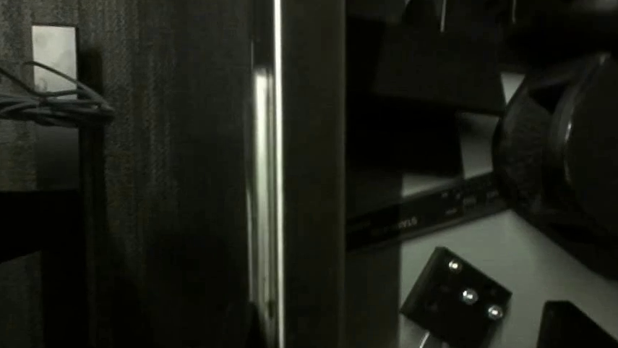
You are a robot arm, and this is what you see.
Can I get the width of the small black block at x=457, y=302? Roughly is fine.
Around 4 cm across.
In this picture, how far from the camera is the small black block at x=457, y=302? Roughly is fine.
Depth: 21 cm.
